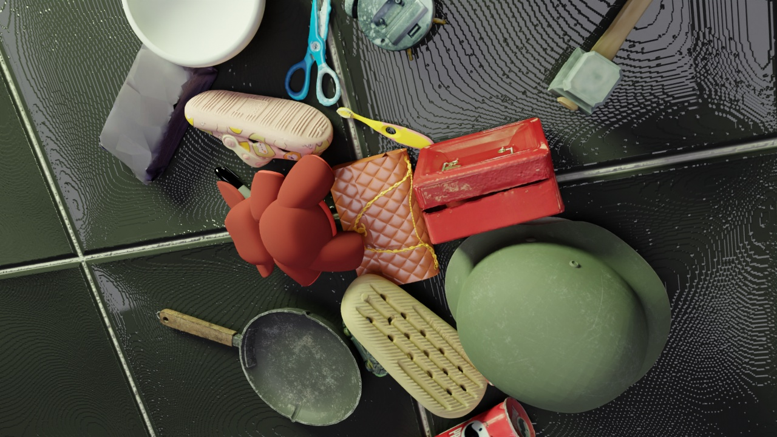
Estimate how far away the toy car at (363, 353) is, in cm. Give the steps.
Endpoints: (342, 324), (386, 375)
True size ≈ 9.8 cm
Size in the image = √((386 - 342)² + (375 - 324)²) = 67 px
Focal length ≈ 560 px
Distance from the camera = focal length · true size / size in the image = 560 · 9.8 / 67 = 81.9 cm
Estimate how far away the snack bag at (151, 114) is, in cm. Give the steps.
Endpoints: (208, 67), (144, 183)
True size ≈ 18.1 cm
Size in the image = √((208 - 144)² + (183 - 67)²) = 132 px
Distance from the camera = focal length · true size / size in the image = 560 · 18.1 / 132 = 76.8 cm
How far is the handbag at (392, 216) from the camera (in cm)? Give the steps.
Endpoints: (366, 157), (400, 284)
True size ≈ 17.4 cm
Size in the image = √((400 - 366)² + (284 - 157)²) = 131 px
Distance from the camera = focal length · true size / size in the image = 560 · 17.4 / 131 = 74.4 cm
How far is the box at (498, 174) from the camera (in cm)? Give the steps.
Endpoints: (415, 198), (552, 162)
True size ≈ 16.7 cm
Size in the image = √((552 - 415)² + (198 - 162)²) = 142 px
Distance from the camera = focal length · true size / size in the image = 560 · 16.7 / 142 = 65.9 cm
